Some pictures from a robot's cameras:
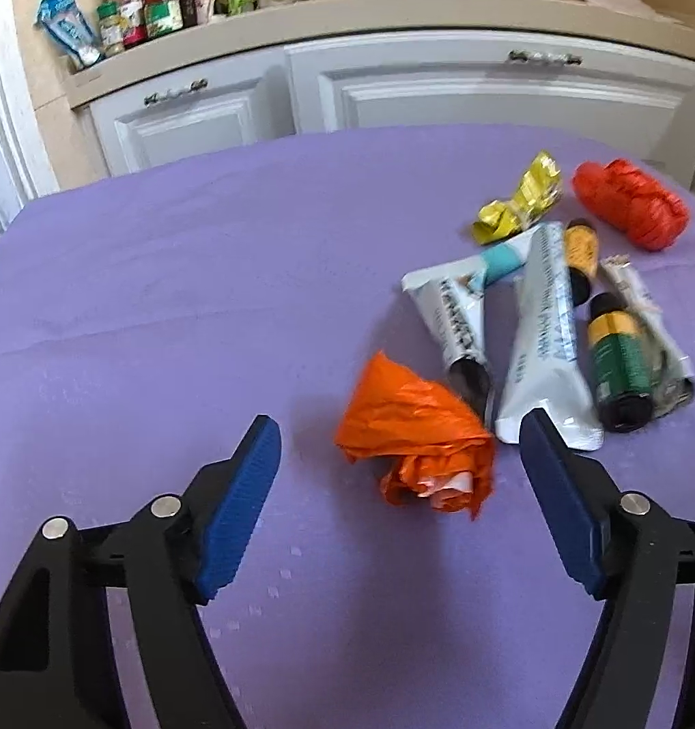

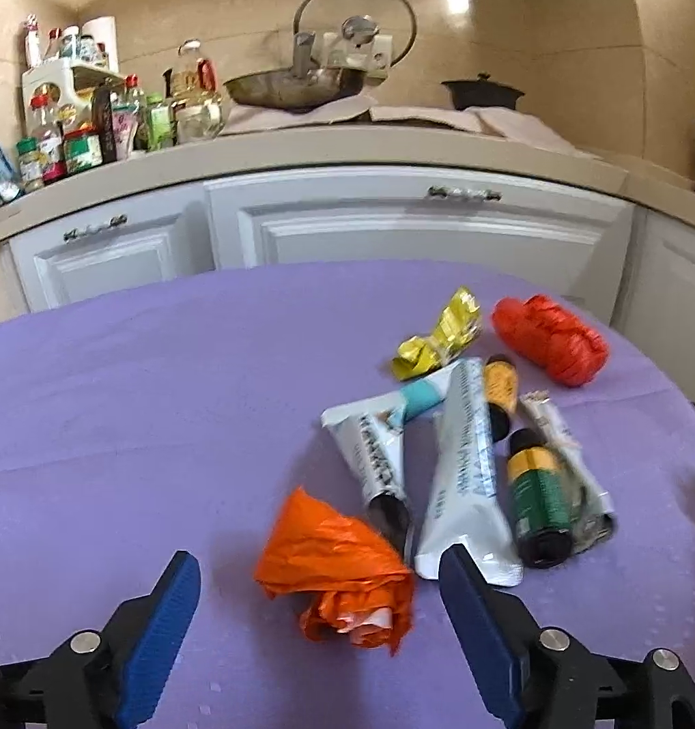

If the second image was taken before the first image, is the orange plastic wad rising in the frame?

yes

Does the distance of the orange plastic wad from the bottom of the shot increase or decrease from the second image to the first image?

increase

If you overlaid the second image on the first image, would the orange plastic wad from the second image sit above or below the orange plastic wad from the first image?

below

